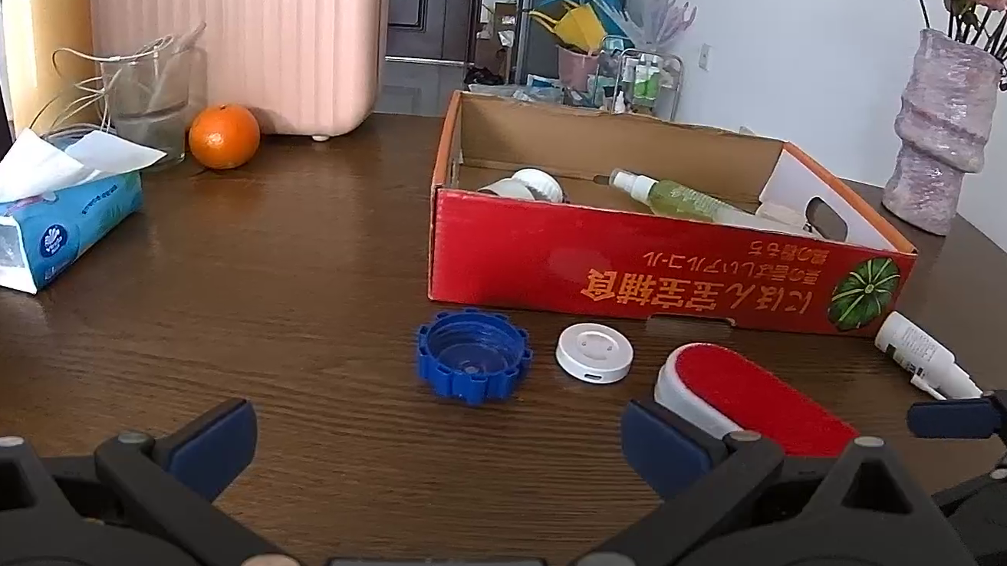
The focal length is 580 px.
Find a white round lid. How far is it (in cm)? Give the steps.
Pixel: (594, 354)
Edge pixels: (558, 343), (631, 364)
Apparent size = sqrt((631 - 558)^2 + (364 - 343)^2) = 76 px
Physical size: about 4.0 cm
Distance = focal length * physical size / apparent size = 580 * 4.0 / 76 = 30.5 cm
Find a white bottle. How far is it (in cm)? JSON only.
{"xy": [909, 347], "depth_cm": 28.4}
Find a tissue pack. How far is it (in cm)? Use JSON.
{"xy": [23, 244], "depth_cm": 28.3}
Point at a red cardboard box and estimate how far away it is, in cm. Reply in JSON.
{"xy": [598, 254], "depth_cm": 30.6}
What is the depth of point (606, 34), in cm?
245.0
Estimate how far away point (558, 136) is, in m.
0.506
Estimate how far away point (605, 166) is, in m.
0.517
